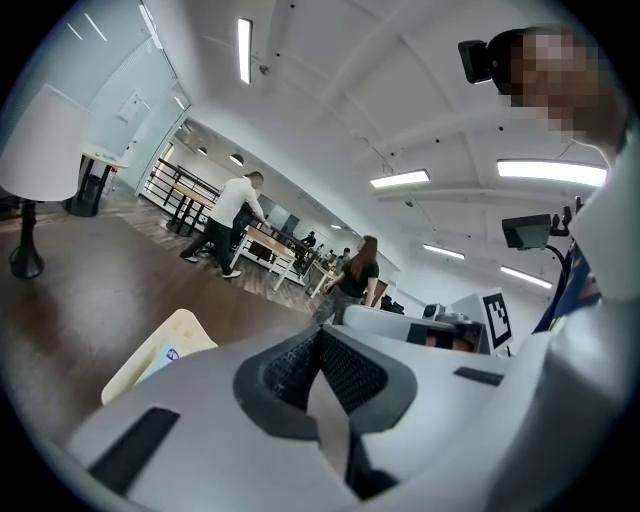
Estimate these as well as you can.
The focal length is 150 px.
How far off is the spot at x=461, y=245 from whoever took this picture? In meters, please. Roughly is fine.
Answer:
Its depth is about 3.31 m.
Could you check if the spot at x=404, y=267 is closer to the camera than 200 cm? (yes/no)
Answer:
no
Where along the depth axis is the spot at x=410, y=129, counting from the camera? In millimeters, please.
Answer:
The depth is 1889 mm.
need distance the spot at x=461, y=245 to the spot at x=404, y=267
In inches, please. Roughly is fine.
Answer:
I get 95 in.
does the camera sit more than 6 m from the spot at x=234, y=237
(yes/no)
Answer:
no
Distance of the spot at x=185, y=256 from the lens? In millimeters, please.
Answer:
Roughly 1668 mm from the viewpoint.
